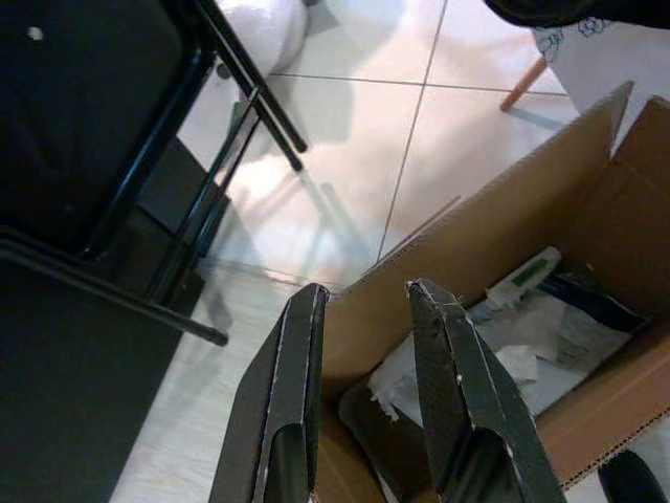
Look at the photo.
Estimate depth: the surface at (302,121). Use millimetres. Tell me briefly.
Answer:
Measured from the camera, the surface at (302,121) is 997mm away.
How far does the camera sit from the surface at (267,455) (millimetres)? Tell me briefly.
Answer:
Relative to the camera, the surface at (267,455) sits at a depth of 62mm.
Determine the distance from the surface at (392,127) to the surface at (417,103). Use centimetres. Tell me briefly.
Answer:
The segment joining the surface at (392,127) and the surface at (417,103) has a length of 8.0cm.
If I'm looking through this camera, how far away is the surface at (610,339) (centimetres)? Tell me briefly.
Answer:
The depth of the surface at (610,339) is 56.4cm.
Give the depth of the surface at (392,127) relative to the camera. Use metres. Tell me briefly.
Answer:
Looking through the camera, the surface at (392,127) is about 0.933m away.
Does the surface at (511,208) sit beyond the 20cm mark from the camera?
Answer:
Yes.
